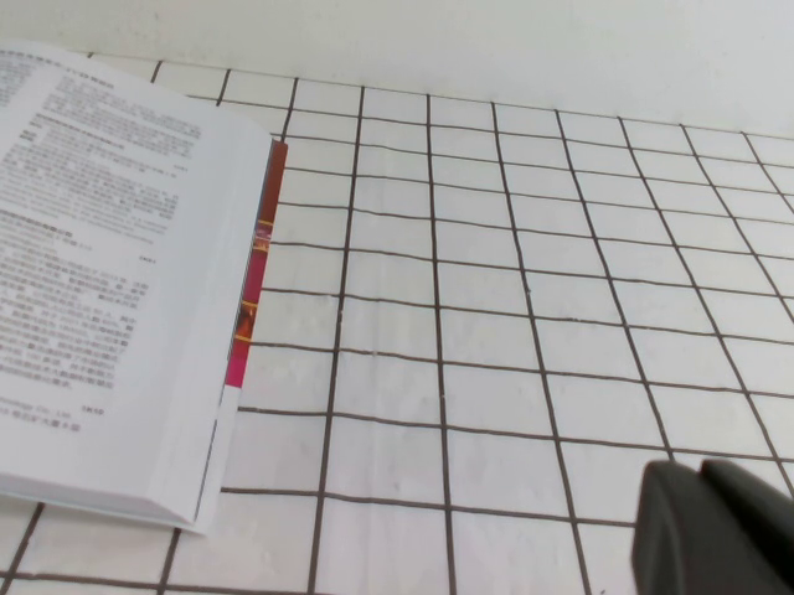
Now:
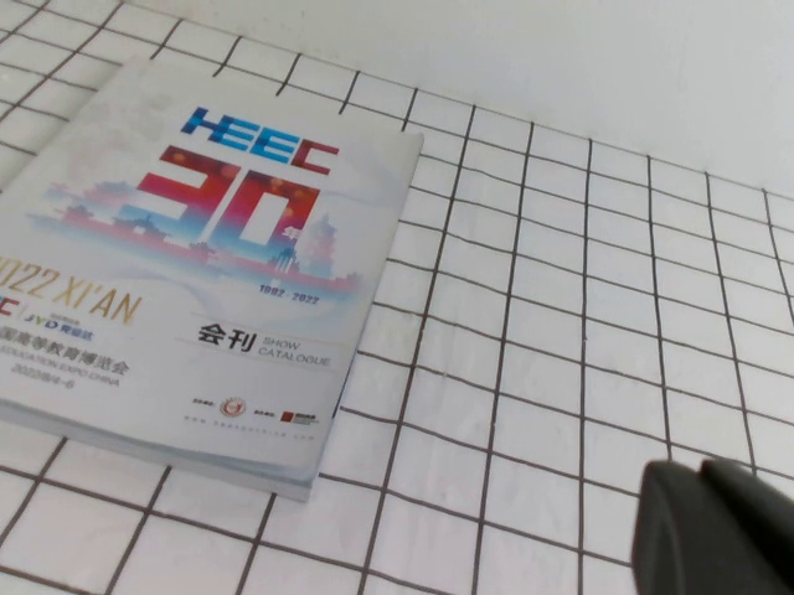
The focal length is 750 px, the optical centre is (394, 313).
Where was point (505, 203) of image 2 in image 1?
[413, 173]
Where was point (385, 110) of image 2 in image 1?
[265, 103]
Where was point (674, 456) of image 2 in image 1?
[655, 396]
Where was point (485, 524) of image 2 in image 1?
[453, 511]
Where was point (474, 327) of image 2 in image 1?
[401, 299]
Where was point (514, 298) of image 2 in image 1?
[441, 262]
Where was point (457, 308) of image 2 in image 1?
[377, 282]
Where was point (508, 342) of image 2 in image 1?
[443, 308]
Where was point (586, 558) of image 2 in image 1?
[581, 527]
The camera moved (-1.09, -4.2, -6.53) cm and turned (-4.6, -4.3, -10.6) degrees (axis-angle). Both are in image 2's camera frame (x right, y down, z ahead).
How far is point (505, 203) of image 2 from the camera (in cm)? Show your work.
Match in image 1: (413, 173)
Lens distortion: small
Corrected for the turn = (413, 173) rotated by (4.6, 4.3, 10.6) degrees = (502, 120)
Parallax in y = 120 - 203 = -83 px
Pixels from centre = 120 - 313 = -193 px
Depth = (focal length * move down - pixels from centre * move ahead) / parallax = (750 * (-4.2) - (-193) * (-6.53)) / (-83) = (-3150 - 1260.29) / (-83) = -4410.29 / (-83) = 53.1 cm
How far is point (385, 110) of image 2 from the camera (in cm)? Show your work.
Match in image 1: (265, 103)
Lens distortion: small
Corrected for the turn = (265, 103) rotated by (4.6, 4.3, 10.6) degrees = (366, 23)
Parallax in y = 23 - 110 = -87 px
Pixels from centre = 23 - 313 = -290 px
Depth = (focal length * move down - pixels from centre * move ahead) / parallax = (750 * (-4.2) - (-290) * (-6.53)) / (-87) = (-3150 - 1893.7) / (-87) = -5043.7 / (-87) = 58.0 cm
